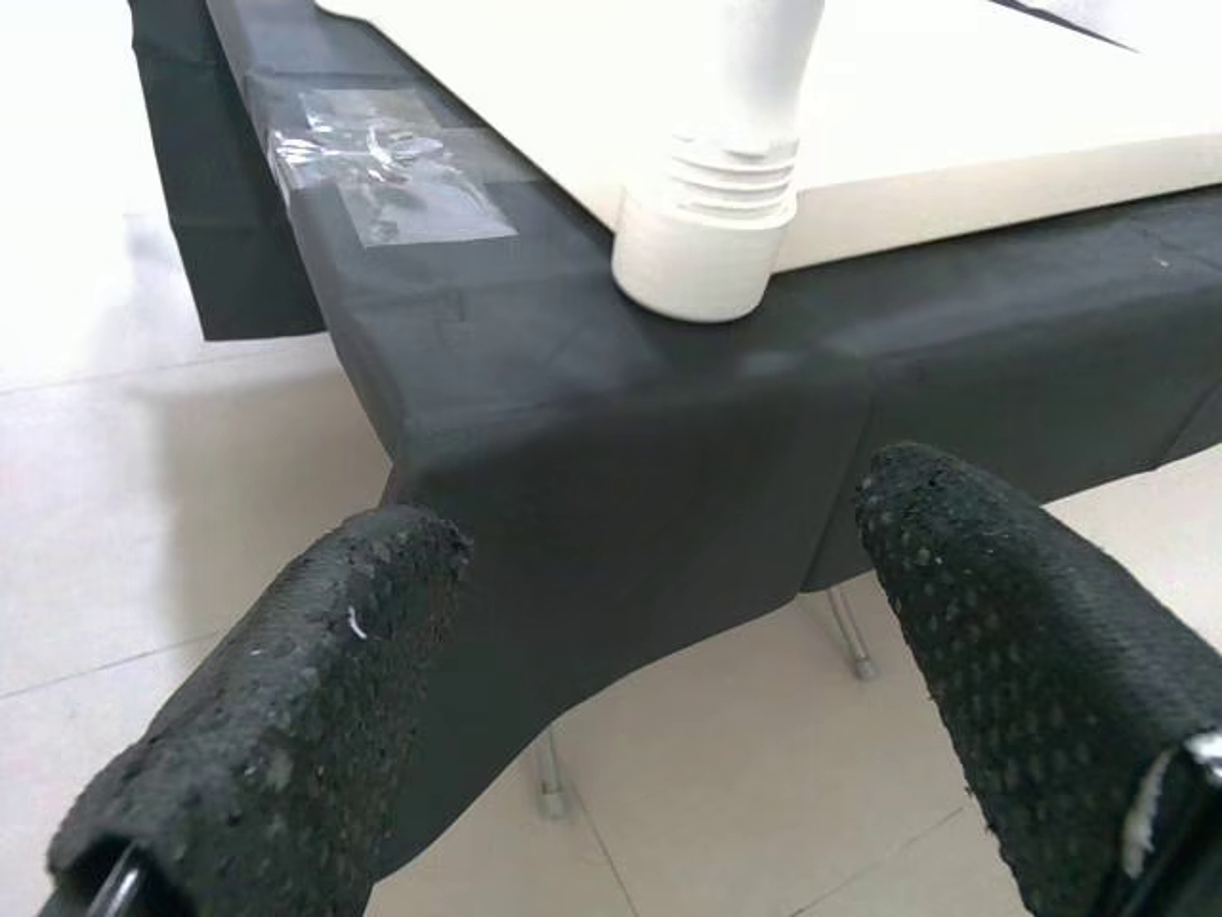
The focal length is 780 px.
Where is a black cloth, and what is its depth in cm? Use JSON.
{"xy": [1062, 677], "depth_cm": 6.5}
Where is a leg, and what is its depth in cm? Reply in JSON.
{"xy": [548, 793], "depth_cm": 83.6}
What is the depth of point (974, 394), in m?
0.305
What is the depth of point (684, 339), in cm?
26.3
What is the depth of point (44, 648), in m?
0.851
